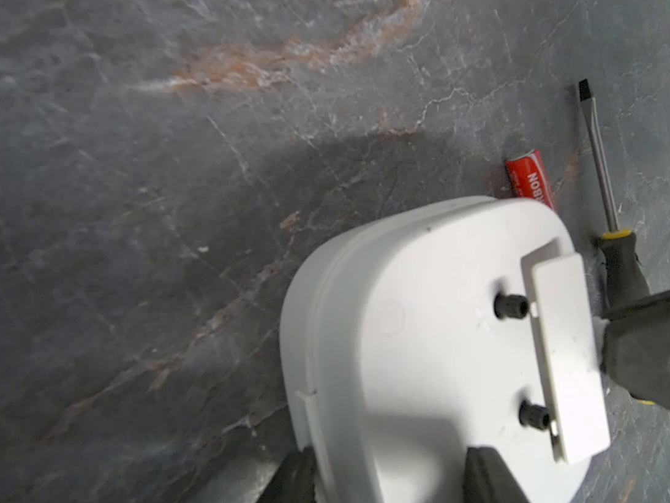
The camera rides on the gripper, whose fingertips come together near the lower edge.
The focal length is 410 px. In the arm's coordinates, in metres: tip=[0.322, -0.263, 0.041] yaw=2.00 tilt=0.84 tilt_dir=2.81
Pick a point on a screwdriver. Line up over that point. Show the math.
Screwdriver: pixel (620, 252)
Spot straight below the gripper: (383, 476)
Offset right in the picture ≈ 0.157 m
Offset up in the picture ≈ 0.056 m
Picture right, in the arm's axes = (cos(yaw), sin(yaw)) = (cos(2.00), sin(2.00)) = (-0.416, 0.909)
Picture up, in the arm's axes = (-sin(yaw), cos(yaw)) = (-0.909, -0.416)
Move = offset right * picture right + offset up * picture up = 0.157 * (-0.416, 0.909) + 0.056 * (-0.909, -0.416) = (-0.116, 0.119) m
Goal = tip + move = (0.322, -0.263) + (-0.116, 0.119) = (0.206, -0.144) m
Length of the move = sqrt((-0.116)^2 + 0.119^2) = 0.166 m
Lined up before moving (within 0.02 m)? 0.166 >= 0.02, so no
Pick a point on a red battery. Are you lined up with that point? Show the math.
Red battery: pixel (526, 171)
Spot straight below the gripper: (383, 476)
Offset right in the picture ≈ 0.087 m
Offset up in the picture ≈ 0.084 m
Picture right, in the arm's axes = (cos(yaw), sin(yaw)) = (cos(2.00), sin(2.00)) = (-0.416, 0.909)
Picture up, in the arm's axes = (-sin(yaw), cos(yaw)) = (-0.909, -0.416)
Move = offset right * picture right + offset up * picture up = 0.087 * (-0.416, 0.909) + 0.084 * (-0.909, -0.416) = (-0.113, 0.044) m
Goal = tip + move = (0.322, -0.263) + (-0.113, 0.044) = (0.209, -0.219) m
Length of the move = sqrt((-0.113)^2 + 0.044^2) = 0.121 m
Lined up (within 0.02 m)? 0.121 >= 0.02, so no
